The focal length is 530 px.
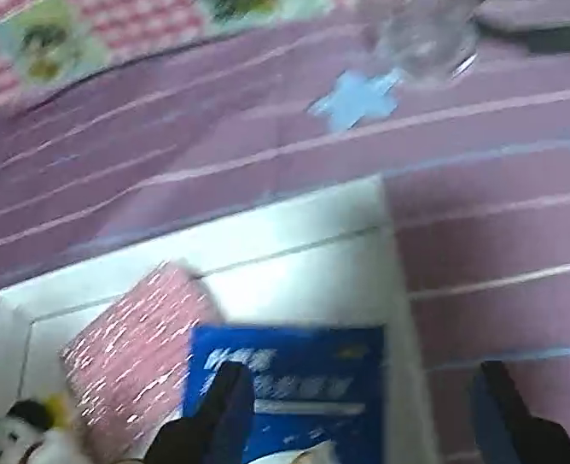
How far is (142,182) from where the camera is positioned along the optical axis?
15.85 inches

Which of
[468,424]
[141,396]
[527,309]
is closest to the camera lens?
[468,424]

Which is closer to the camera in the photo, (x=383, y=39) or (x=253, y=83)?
(x=383, y=39)

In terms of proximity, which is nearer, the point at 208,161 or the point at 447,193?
the point at 447,193

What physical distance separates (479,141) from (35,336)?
32.6cm

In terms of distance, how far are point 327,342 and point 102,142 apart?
32.2 cm

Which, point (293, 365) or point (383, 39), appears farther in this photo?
point (383, 39)

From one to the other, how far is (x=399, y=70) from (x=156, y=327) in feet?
0.787

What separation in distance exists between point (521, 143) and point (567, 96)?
0.181 ft

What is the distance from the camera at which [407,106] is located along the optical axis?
0.343 m

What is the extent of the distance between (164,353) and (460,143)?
0.692 ft

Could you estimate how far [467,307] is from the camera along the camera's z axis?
0.793ft

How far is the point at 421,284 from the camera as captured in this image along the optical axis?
259 millimetres

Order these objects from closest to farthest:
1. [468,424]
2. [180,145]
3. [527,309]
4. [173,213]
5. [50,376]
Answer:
[468,424]
[527,309]
[50,376]
[173,213]
[180,145]

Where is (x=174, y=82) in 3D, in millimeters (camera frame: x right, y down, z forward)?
(-107, -141, 478)

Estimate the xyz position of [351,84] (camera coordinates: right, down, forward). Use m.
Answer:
(0.048, -0.111, 0.380)

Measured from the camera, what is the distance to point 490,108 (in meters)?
0.314

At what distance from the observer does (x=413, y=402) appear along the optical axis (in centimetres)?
22.2

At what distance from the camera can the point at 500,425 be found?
0.300 ft

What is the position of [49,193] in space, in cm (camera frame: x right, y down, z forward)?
(-21.9, -3.6, 45.3)

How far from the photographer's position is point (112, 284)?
0.317 meters

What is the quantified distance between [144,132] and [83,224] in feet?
0.327

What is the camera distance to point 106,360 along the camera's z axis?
0.906 feet
